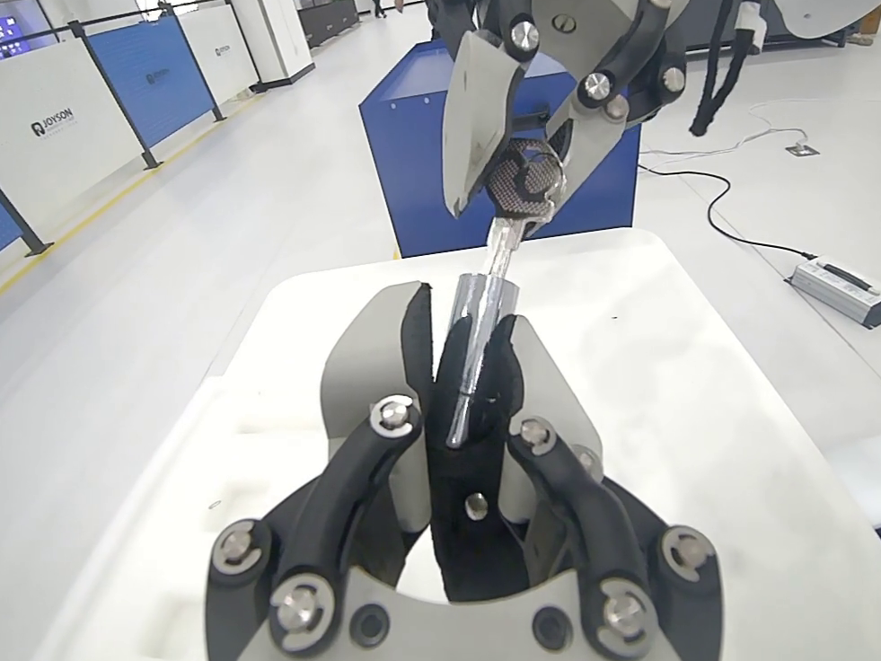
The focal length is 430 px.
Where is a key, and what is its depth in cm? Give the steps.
Position in the image: (527, 189)
Endpoints: (486, 189), (542, 224)
Size in pixels = √((542 - 486)² + (224 - 189)²) = 66 px
True size ≈ 2.1 cm
Distance from the camera = focal length × true size / size in pixels = 430 × 2.1 / 66 = 13.7 cm
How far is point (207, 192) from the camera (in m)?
2.974
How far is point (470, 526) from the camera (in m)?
0.106
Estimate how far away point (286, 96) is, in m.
5.220
